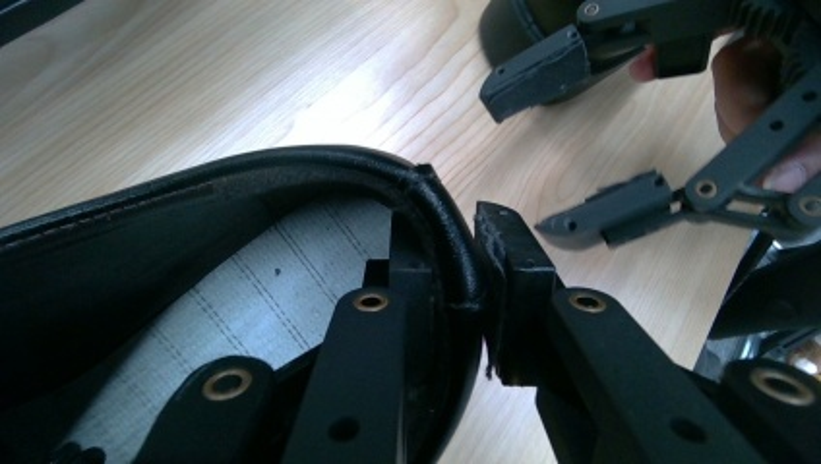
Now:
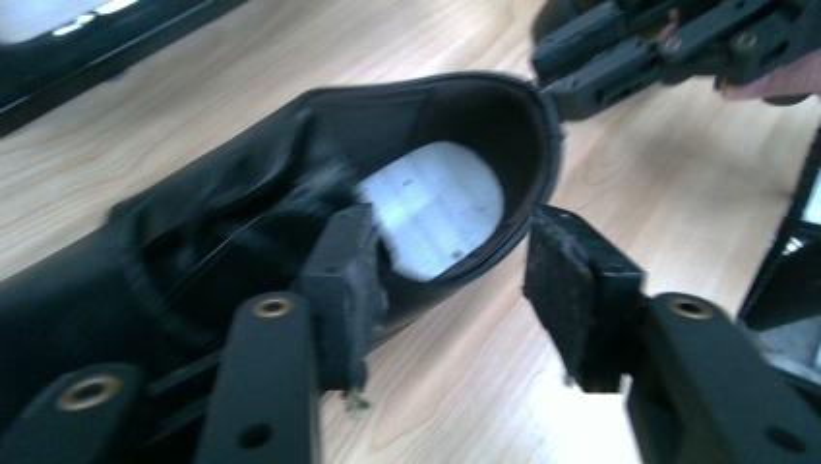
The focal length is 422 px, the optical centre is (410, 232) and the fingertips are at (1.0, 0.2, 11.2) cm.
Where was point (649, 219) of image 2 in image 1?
[608, 263]
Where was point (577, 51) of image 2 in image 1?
[536, 84]
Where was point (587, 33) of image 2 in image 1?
[545, 66]
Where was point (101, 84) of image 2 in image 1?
out of view
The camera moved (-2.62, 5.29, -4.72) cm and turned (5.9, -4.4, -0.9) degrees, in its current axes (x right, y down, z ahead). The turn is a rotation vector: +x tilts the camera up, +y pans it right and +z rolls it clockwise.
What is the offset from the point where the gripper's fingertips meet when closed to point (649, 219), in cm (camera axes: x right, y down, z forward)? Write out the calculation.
Same point in image 1: (608, 263)
Lens distortion: small
With the camera's turn undone = (608, 263) rotated by (-5.9, 4.4, 0.9) degrees = (651, 313)
Disparity in y = 313 − 219 = 94 px
Pixels from centre = 313 − 232 = 81 px
Depth = (focal length × move down − pixels from centre × move ahead) / disparity = (422 × 5.29 − 81 × (-4.72)) / 94 = (2232.38 − (-382.32)) / 94 = 2614.7 / 94 = 27.8 cm
Right of the camera ≈ 15.9 cm
Down from the camera ≈ -0.9 cm
Offset = (right, down, depth) − fingertips = (15.9, -0.9, 27.8) − (1.0, 0.2, 11.2) = (14.9, -1.1, 16.6) cm
Would closing now pinch that exact spot? no
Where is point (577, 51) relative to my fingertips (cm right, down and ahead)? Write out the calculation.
Same point in image 1: (536, 84)
Lens distortion: small
With the camera's turn undone = (536, 84) rotated by (-5.9, 4.4, 0.9) degrees = (570, 130)
Disparity in y = 130 − 51 = 79 px
Pixels from centre = 130 − 232 = -102 px
Depth = (focal length × move down − pixels from centre × move ahead) / disparity = (422 × 5.29 − (-102) × (-4.72)) / 79 = (2232.38 − 481.44) / 79 = 1750.94 / 79 = 22.2 cm
Right of the camera = (x − centre x) × depth / focal length = (577 − 410) × 22.2 / 422 = 8.8 cm
Down from the camera = (y − centre y) × depth / focal length = (51 − 232) × 22.2 / 422 = -9.5 cm
Offset = (right, down, depth) − fingertips = (8.8, -9.5, 22.2) − (1.0, 0.2, 11.2) = (7.8, -9.7, 11.0) cm
Would closing now pinch that exact spot? no
